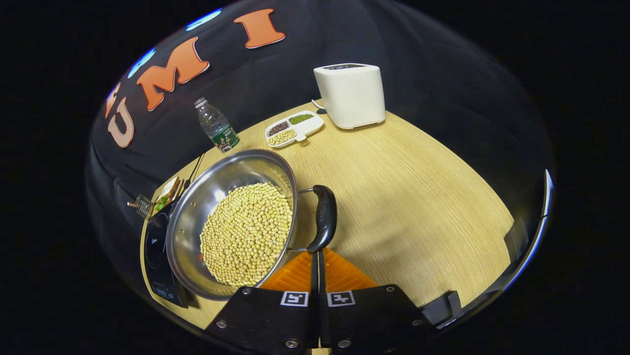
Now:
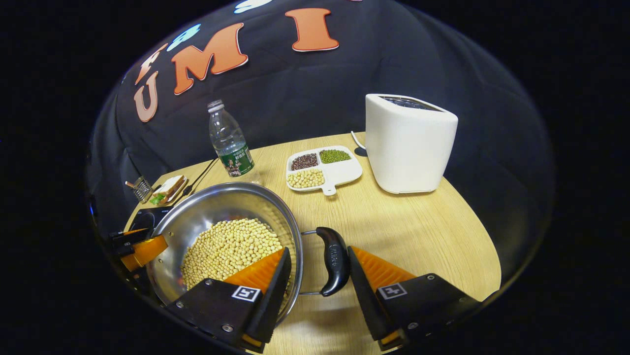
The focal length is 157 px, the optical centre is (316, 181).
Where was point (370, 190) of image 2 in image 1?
[332, 132]
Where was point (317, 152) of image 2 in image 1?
[286, 120]
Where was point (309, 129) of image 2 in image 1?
[276, 108]
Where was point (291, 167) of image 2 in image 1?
[269, 135]
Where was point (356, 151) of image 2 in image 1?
[318, 111]
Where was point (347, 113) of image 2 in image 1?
[305, 87]
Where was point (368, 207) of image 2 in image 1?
[333, 143]
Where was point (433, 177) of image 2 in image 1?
[376, 110]
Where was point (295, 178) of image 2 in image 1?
[274, 139]
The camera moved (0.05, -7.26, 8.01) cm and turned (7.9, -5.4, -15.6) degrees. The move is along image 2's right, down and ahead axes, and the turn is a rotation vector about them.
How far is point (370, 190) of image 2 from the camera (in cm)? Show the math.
Match in image 1: (332, 132)
Lens distortion: too large to triangulate
Depth by eye ≈ 25.3 cm
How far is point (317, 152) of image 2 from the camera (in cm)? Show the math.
Match in image 1: (286, 120)
Lens distortion: too large to triangulate
Depth by eye ≈ 36.0 cm
